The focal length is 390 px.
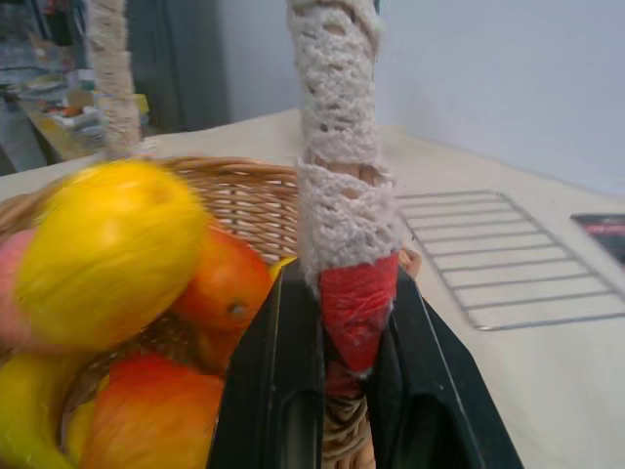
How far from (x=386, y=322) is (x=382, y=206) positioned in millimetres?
20

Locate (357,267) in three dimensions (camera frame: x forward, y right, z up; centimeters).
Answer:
(6.2, 0.8, -0.5)

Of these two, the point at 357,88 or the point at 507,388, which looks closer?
the point at 357,88

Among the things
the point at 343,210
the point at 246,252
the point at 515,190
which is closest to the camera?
the point at 343,210

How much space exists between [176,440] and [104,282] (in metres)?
0.060

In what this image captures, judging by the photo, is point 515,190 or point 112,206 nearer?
point 112,206

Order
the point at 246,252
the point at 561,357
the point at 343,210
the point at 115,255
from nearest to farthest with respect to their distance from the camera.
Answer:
1. the point at 343,210
2. the point at 115,255
3. the point at 246,252
4. the point at 561,357

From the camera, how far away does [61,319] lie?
120mm

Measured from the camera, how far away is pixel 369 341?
6.5 centimetres

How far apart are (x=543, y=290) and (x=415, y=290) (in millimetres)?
305

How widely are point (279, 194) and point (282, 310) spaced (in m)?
0.188

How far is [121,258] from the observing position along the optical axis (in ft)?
0.374

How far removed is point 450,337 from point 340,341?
1.8 centimetres

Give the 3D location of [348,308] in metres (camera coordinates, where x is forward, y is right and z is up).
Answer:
(0.064, 0.007, -0.012)

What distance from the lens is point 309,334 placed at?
6.2 cm

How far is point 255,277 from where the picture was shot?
0.592ft

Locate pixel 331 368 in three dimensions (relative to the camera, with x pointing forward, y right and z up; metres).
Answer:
(0.069, 0.004, -0.024)

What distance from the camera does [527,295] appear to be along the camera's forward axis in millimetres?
314

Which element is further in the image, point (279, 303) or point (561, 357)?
point (561, 357)

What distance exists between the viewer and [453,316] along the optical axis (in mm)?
298

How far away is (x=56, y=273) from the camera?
0.111 meters

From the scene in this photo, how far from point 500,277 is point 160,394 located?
0.303 metres

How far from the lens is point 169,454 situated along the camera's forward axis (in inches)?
5.02
